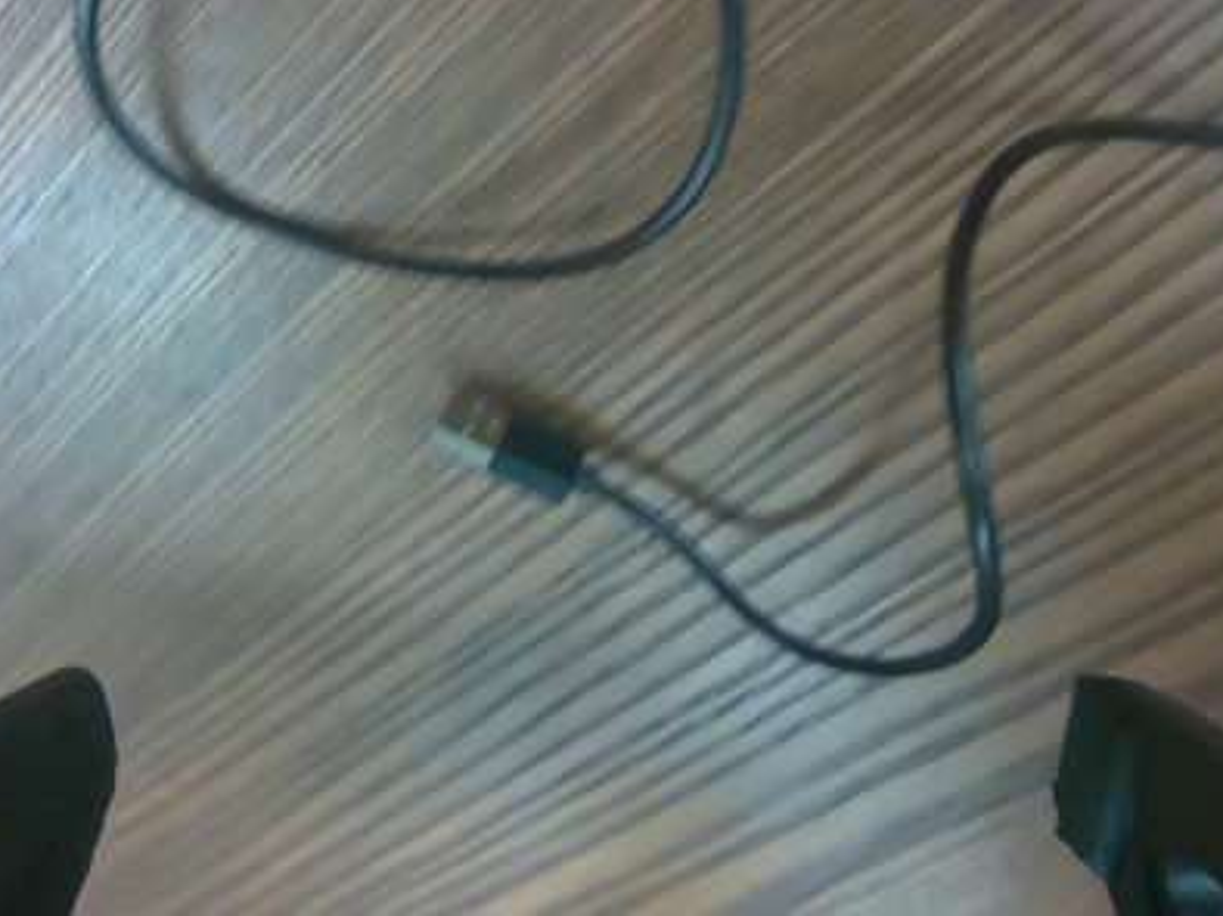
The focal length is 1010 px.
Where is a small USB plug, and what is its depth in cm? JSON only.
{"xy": [491, 436], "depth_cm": 19.5}
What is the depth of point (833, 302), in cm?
18.4
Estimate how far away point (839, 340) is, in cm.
18.7
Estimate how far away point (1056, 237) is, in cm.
17.5
